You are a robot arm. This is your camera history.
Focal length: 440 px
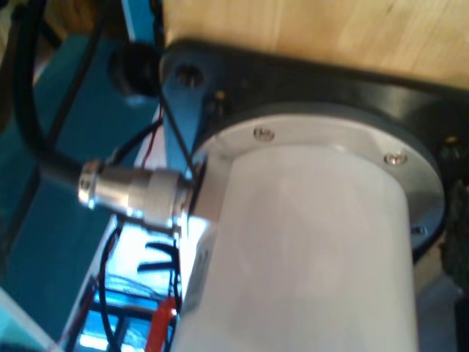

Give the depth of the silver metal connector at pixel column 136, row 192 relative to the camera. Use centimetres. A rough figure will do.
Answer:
19 centimeters
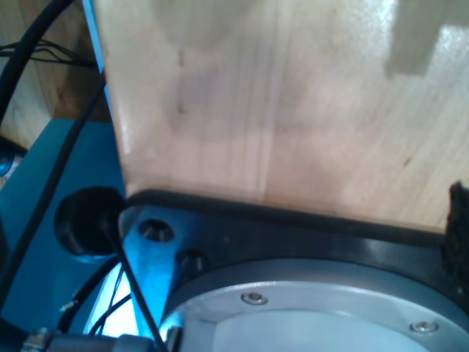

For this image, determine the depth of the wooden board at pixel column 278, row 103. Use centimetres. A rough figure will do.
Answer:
11 centimeters
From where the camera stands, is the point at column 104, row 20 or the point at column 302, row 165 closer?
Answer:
the point at column 104, row 20
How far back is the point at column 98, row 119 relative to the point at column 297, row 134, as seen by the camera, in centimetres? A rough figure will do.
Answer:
107 centimeters
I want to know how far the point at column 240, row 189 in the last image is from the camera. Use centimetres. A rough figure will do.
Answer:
13 centimeters
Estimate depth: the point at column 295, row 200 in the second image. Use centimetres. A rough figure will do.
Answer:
13 centimeters
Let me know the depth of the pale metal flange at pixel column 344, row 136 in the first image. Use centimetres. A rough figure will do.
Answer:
18 centimeters
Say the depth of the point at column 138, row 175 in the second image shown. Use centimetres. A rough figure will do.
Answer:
13 centimeters
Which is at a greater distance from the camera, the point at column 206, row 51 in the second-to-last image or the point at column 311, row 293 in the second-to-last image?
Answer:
the point at column 206, row 51 in the second-to-last image
